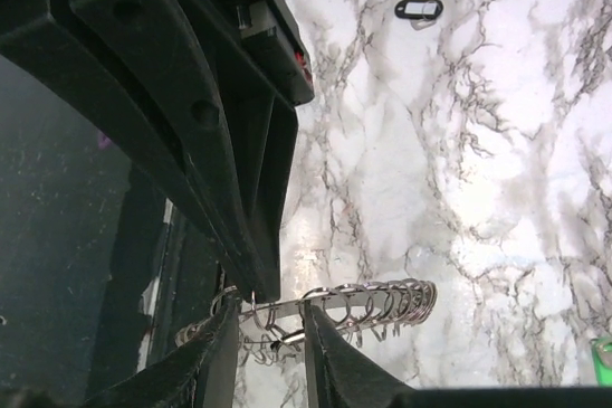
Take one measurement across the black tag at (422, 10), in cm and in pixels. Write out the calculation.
Real size ≈ 4.8 cm
Edges: (394, 10), (442, 10)
Size in the image = 442 − 394 = 48 px
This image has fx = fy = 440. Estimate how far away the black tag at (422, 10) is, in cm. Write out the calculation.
Distance = focal length × real size ÷ size in the image = 440 × 4.8 ÷ 48 = 44.0 cm
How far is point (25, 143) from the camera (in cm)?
54.6
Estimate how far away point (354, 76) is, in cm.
44.7
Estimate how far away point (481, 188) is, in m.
0.382
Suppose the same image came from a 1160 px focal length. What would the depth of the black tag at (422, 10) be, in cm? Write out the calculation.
Distance = focal length × real size ÷ size in the image = 1160 × 4.8 ÷ 48 = 116.0 cm
